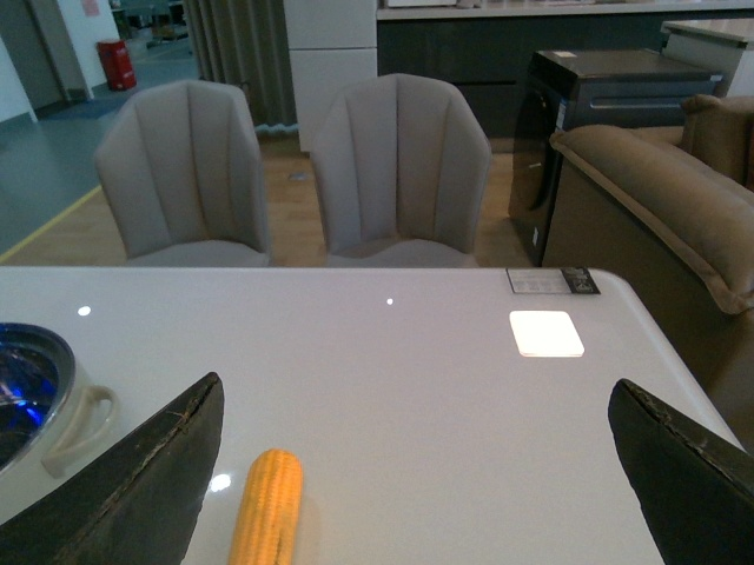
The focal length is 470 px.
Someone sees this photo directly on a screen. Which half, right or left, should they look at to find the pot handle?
Left.
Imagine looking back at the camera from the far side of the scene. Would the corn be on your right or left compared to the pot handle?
Left.
